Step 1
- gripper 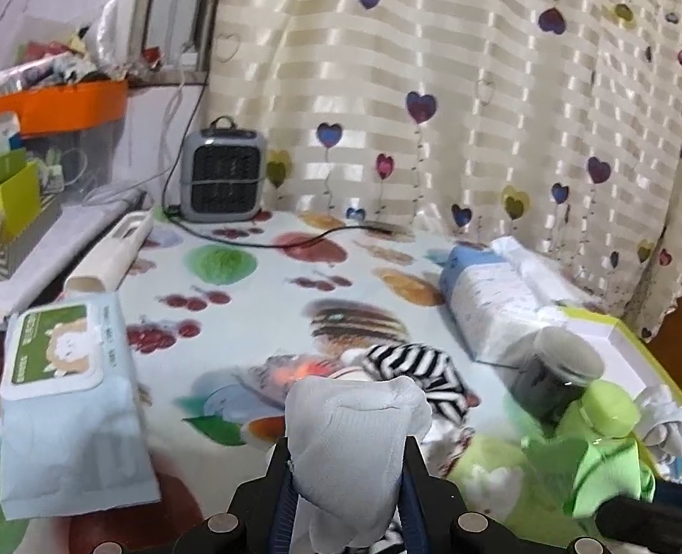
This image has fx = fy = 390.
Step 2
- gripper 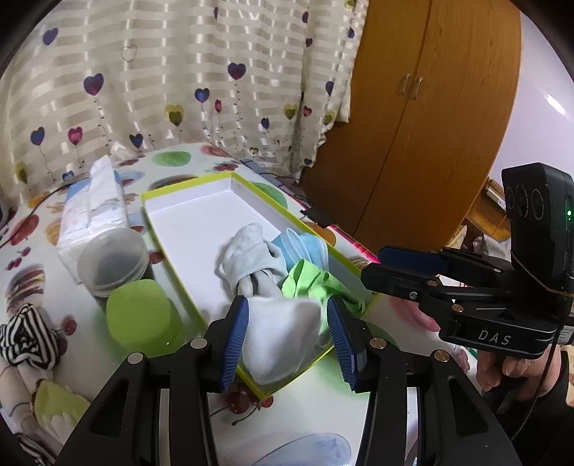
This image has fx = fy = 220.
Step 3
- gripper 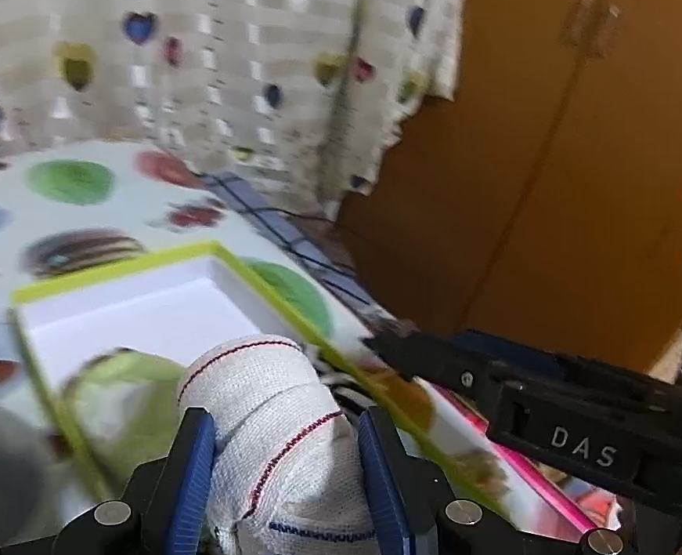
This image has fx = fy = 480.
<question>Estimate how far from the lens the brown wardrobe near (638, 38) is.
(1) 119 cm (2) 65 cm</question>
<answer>2</answer>
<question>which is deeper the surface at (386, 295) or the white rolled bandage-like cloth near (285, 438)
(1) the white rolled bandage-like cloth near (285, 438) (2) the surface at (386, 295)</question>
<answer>2</answer>
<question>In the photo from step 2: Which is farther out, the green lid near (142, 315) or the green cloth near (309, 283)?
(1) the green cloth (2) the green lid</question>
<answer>1</answer>
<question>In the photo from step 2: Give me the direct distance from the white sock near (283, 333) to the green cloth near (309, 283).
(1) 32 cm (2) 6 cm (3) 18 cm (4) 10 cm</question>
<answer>2</answer>
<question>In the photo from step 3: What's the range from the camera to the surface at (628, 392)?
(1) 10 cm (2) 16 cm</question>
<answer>2</answer>
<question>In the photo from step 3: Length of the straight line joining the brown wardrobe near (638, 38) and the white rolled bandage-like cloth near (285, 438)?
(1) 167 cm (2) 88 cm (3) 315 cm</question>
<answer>2</answer>
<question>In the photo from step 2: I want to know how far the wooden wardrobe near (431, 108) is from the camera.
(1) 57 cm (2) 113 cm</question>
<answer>1</answer>
